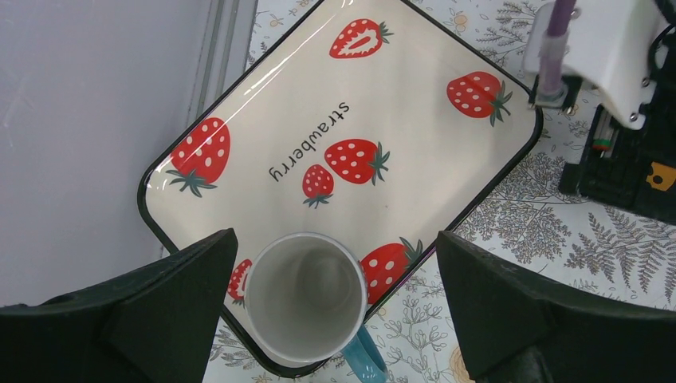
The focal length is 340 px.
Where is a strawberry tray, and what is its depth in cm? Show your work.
Pixel: (263, 104)
Edges: (245, 74), (423, 256)
Size in pixels = √((423 − 245)² + (256 − 74)²) = 255 px
Physical size ≈ 26.5 cm
Distance = focal length × physical size ÷ size in pixels = 340 × 26.5 ÷ 255 = 35.3 cm
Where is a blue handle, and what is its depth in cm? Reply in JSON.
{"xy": [366, 358], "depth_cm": 22.7}
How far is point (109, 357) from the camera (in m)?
0.068
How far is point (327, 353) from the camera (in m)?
0.213
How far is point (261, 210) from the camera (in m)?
0.348
